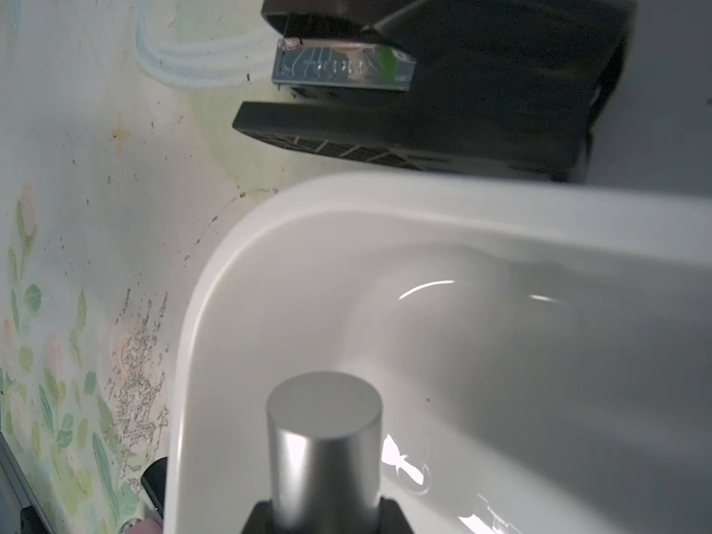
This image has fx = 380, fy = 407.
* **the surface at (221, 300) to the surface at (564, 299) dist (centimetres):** 8.8
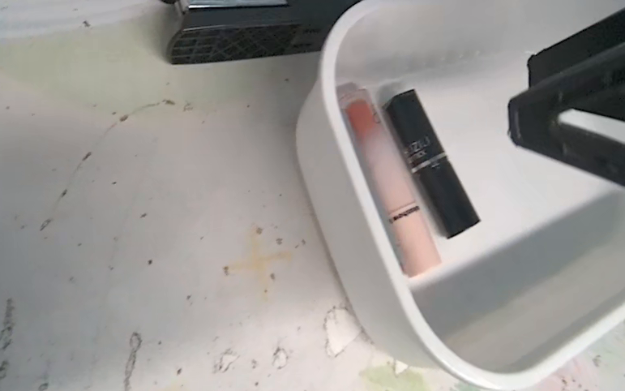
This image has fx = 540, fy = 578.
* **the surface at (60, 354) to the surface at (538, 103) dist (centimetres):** 19.4
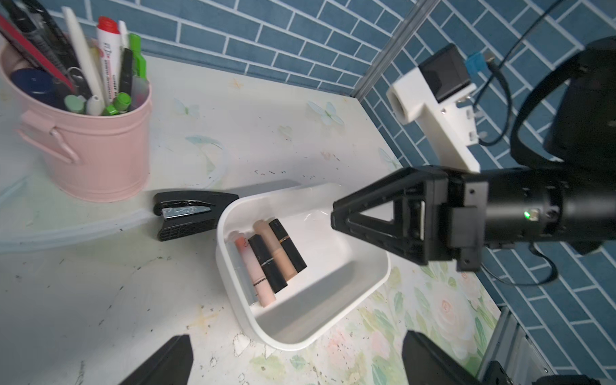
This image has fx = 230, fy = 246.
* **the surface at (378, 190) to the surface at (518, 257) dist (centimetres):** 62.7
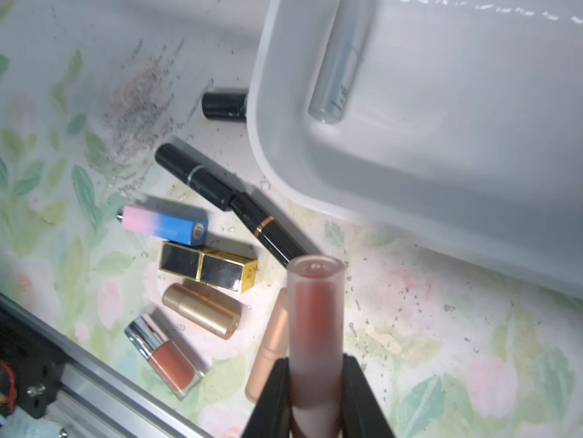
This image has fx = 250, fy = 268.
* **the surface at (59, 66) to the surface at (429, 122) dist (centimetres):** 34.0
